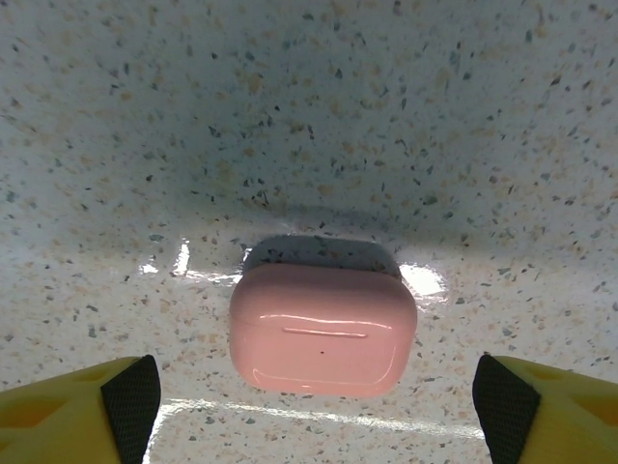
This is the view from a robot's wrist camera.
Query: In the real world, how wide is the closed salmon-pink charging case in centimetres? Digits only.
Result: 5.7
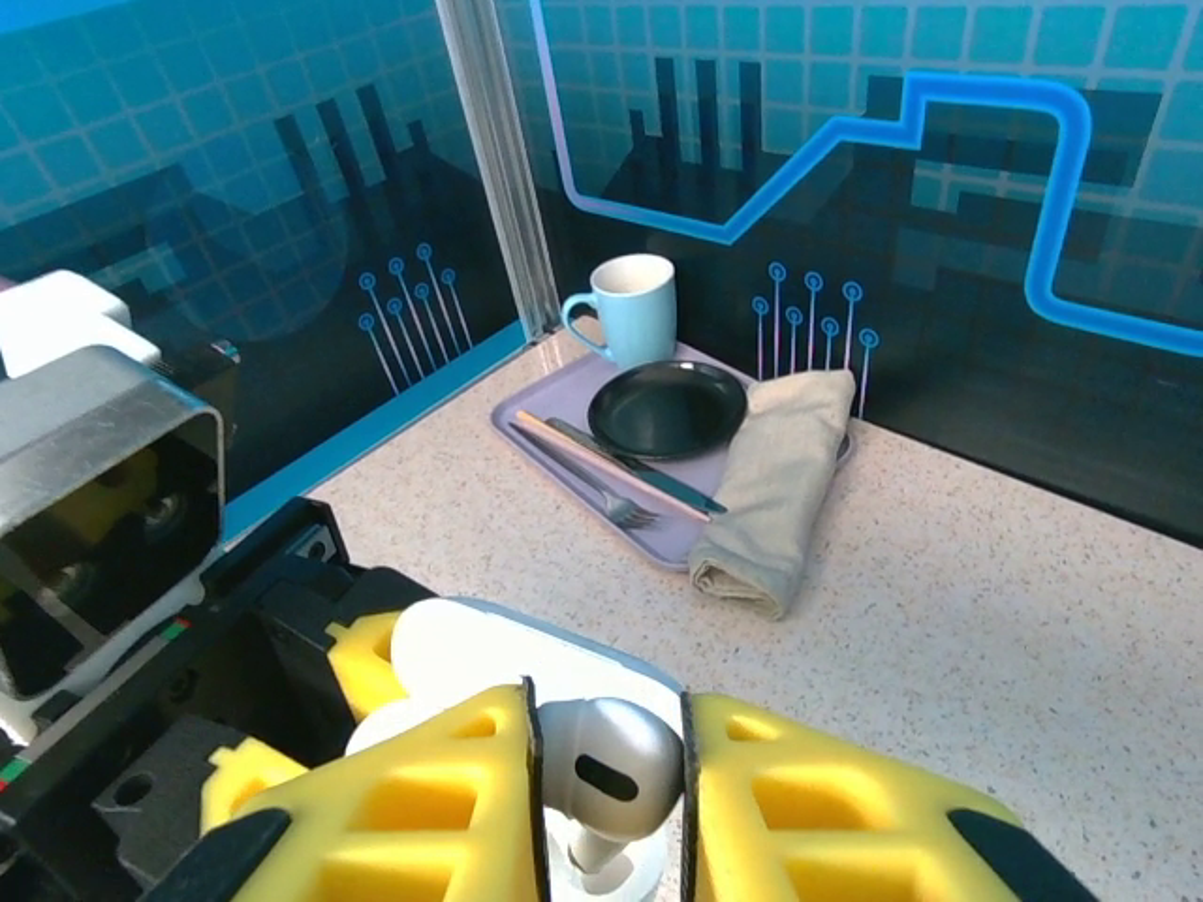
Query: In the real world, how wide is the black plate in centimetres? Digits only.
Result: 14.8
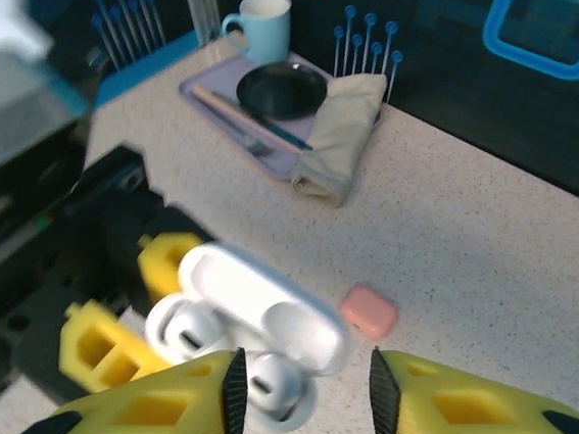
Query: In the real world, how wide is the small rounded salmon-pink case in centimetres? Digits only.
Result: 6.0
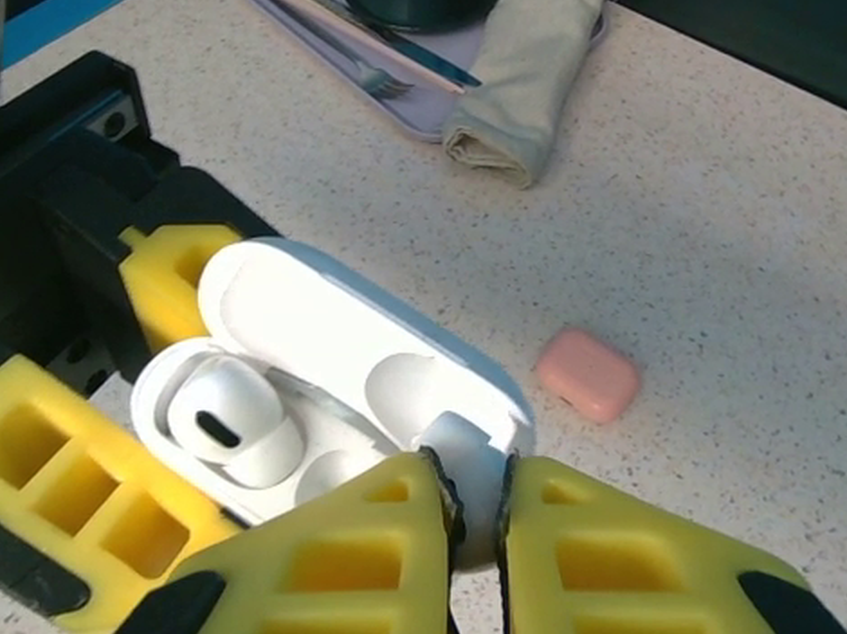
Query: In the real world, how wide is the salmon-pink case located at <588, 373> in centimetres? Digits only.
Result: 6.1
